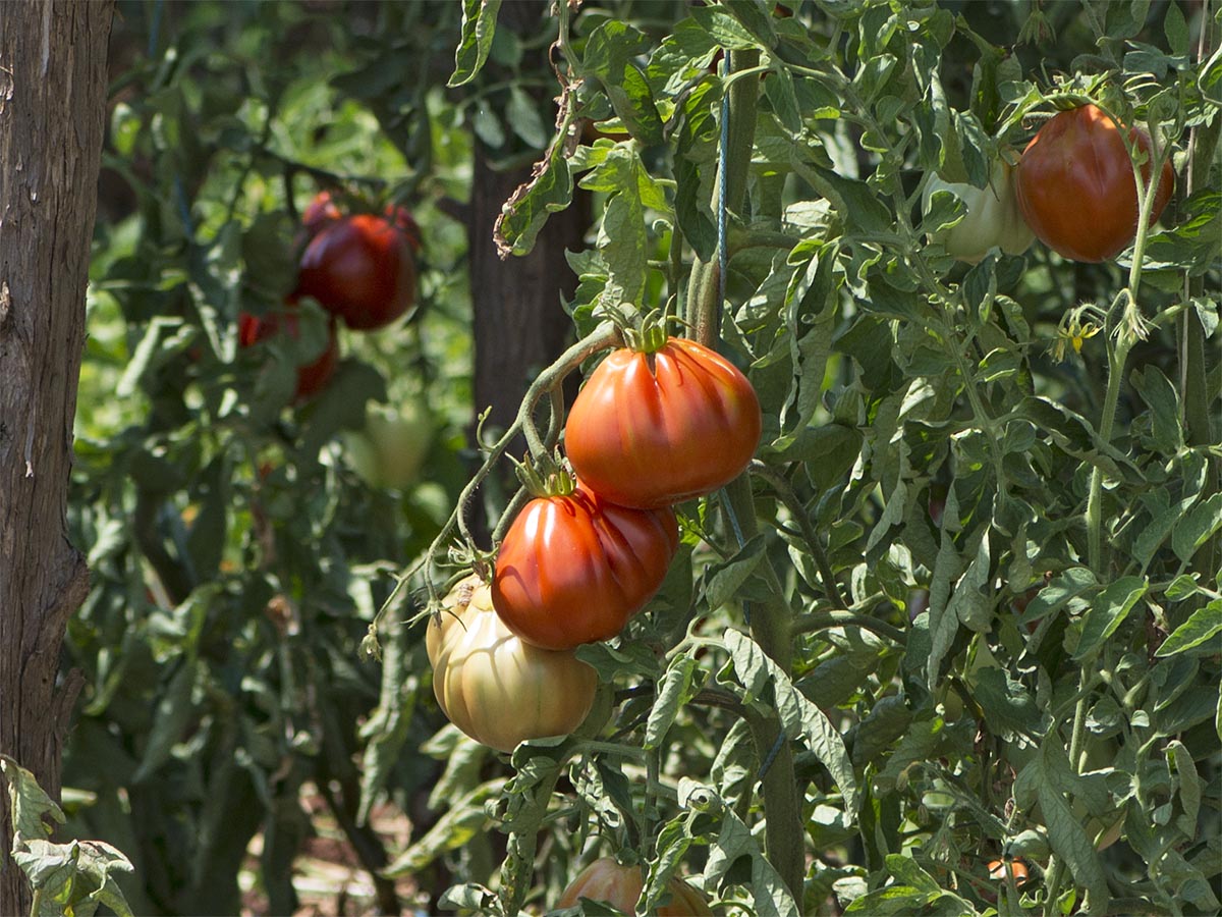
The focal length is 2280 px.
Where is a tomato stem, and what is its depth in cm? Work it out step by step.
Location: (495, 456)
Opposite edges: (375, 640), (605, 322)
Apparent size = √((605 - 375)² + (640 - 322)²) = 392 px
Actual size ≈ 18.5 cm
Depth = focal length · actual size / apparent size = 2280 · 18.5 / 392 = 107.6 cm
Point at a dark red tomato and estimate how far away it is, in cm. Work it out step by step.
Location: (662, 426)
Opposite edges: (567, 450), (758, 398)
Apparent size = √((758 - 567)² + (450 - 398)²) = 198 px
Actual size ≈ 9.0 cm
Depth = focal length · actual size / apparent size = 2280 · 9.0 / 198 = 103.6 cm
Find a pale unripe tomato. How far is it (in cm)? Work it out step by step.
Location: (502, 675)
Opposite edges: (430, 622), (572, 730)
Apparent size = √((572 - 430)² + (730 - 622)²) = 178 px
Actual size ≈ 8.6 cm
Depth = focal length · actual size / apparent size = 2280 · 8.6 / 178 = 110.2 cm
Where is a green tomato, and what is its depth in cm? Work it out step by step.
Location: (983, 216)
Opposite edges: (922, 196), (1034, 234)
Apparent size = √((1034 - 922)² + (234 - 196)²) = 118 px
Actual size ≈ 6.3 cm
Depth = focal length · actual size / apparent size = 2280 · 6.3 / 118 = 121.7 cm
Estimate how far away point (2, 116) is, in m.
1.108
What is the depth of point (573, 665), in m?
1.100
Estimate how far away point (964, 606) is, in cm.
106.4
